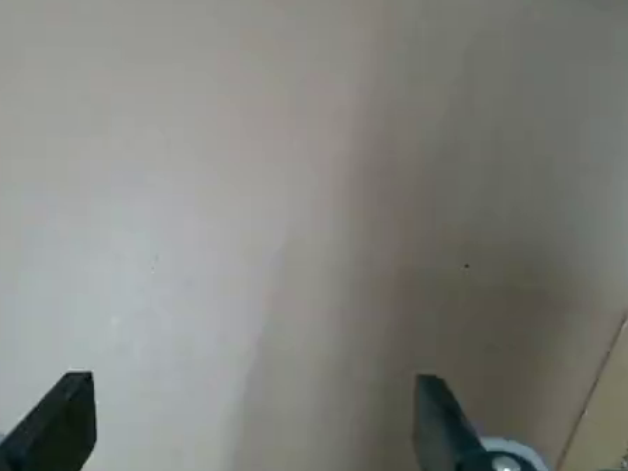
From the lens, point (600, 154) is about 54 centimeters away.
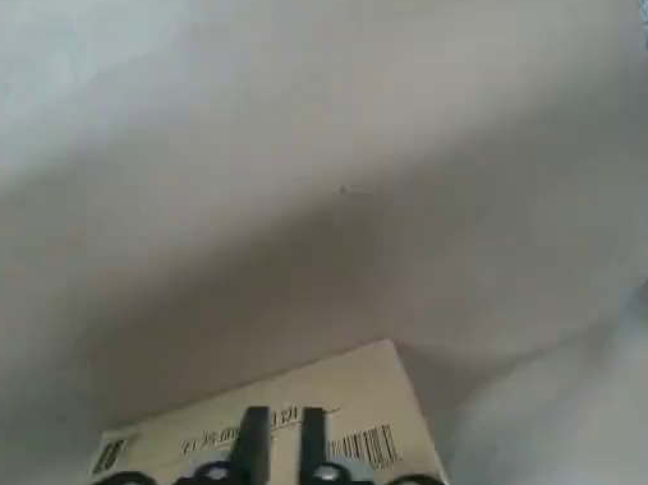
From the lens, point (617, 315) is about 53 centimeters away.
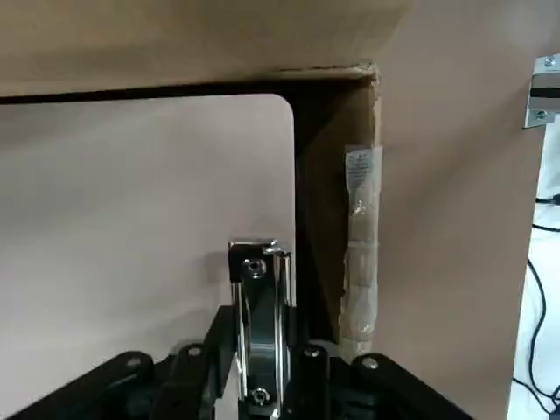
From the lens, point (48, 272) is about 15 centimeters away.
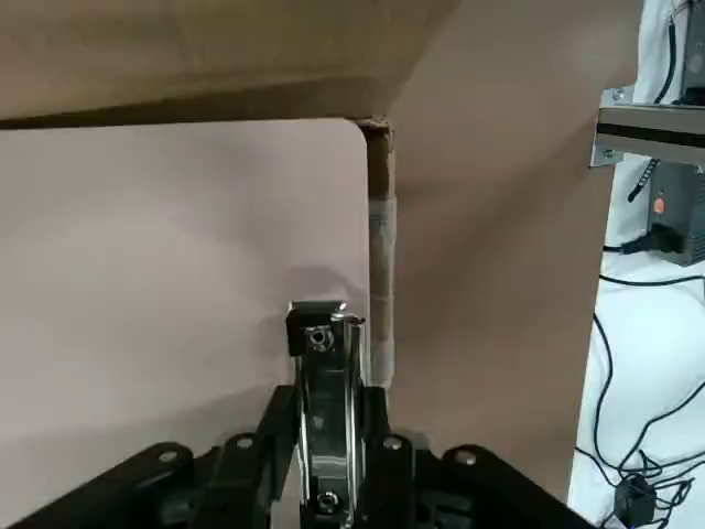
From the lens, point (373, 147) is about 19 centimeters away.
